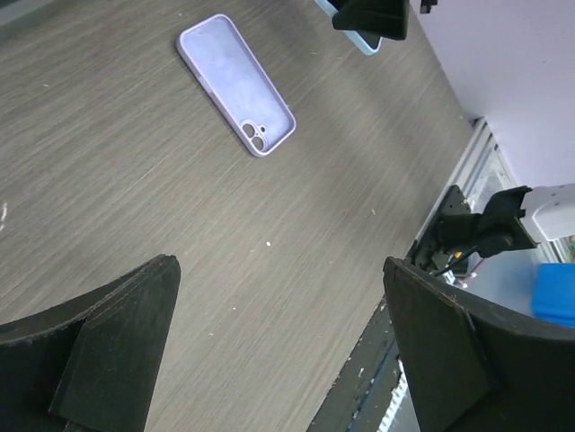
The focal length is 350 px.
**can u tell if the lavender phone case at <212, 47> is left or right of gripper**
left

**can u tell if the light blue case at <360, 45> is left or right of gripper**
right

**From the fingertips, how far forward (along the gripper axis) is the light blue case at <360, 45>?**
12.7 inches

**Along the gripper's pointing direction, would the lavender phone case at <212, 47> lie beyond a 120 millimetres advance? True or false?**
true

